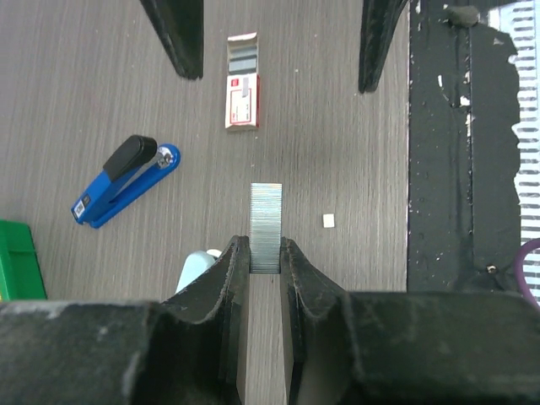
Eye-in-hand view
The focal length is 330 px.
Prompt: I need the length of the blue stapler. Measure in m. Roughly is fine.
Response: Around 0.14m

